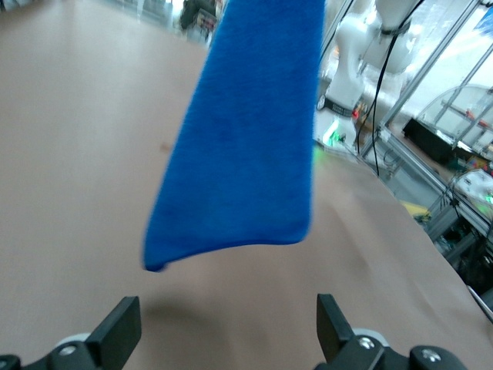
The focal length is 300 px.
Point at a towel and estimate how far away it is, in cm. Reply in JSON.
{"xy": [236, 185], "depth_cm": 25.2}
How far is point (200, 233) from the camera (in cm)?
26.6
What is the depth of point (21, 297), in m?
0.297
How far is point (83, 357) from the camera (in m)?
0.100
